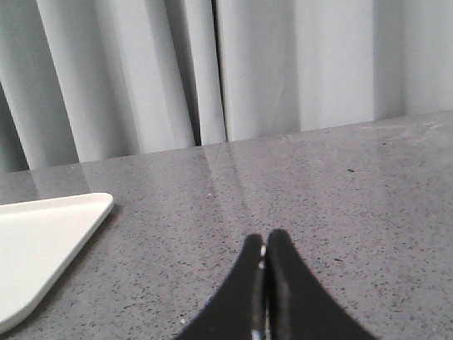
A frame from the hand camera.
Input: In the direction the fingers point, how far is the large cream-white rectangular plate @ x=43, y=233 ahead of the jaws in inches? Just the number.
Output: 10.5
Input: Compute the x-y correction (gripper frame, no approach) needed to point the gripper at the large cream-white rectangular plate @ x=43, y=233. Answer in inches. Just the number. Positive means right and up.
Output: -9.1, -6.2
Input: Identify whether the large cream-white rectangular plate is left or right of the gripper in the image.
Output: left
